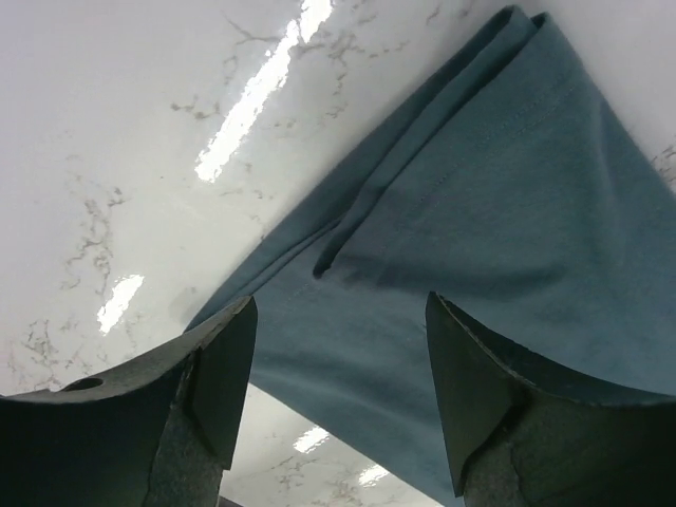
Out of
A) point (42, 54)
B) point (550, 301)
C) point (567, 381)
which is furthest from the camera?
point (550, 301)

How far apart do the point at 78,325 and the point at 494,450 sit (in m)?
0.24

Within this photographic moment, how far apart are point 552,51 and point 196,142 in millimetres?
142

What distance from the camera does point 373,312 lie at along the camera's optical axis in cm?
21.7

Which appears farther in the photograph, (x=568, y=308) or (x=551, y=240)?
(x=568, y=308)

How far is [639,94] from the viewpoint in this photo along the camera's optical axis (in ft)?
0.50

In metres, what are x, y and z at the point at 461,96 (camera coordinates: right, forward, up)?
(0.044, 0.156, 0.060)

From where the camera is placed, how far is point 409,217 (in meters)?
0.19

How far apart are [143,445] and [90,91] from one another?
0.15 m

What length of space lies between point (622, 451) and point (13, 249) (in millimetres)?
260

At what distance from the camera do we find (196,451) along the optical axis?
0.09 metres

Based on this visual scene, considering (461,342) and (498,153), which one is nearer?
(461,342)

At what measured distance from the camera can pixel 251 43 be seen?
0.15 meters

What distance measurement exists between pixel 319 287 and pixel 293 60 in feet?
0.35

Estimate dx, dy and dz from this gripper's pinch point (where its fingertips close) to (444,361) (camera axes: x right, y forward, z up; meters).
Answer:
(0.031, -0.026, -0.013)

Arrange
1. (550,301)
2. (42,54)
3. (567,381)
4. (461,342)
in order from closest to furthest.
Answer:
(567,381)
(461,342)
(42,54)
(550,301)

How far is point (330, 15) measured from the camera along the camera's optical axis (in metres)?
0.15

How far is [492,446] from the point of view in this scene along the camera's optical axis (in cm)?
8.3

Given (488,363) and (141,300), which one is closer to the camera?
(488,363)

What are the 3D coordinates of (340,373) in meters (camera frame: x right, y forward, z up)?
(-0.002, 0.243, -0.069)

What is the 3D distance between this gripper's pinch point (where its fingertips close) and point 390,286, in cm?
6.3

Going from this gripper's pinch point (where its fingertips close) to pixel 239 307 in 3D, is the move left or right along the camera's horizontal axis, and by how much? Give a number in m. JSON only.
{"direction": "left", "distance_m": 0.031}

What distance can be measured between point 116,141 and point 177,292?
8.1cm

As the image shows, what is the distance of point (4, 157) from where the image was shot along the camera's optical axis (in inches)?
7.18

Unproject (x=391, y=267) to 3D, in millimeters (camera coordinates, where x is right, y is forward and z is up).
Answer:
(23, 202, -6)

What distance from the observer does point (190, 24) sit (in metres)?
0.15

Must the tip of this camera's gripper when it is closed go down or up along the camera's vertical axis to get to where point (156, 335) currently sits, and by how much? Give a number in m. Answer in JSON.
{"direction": "down", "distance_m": 0.027}
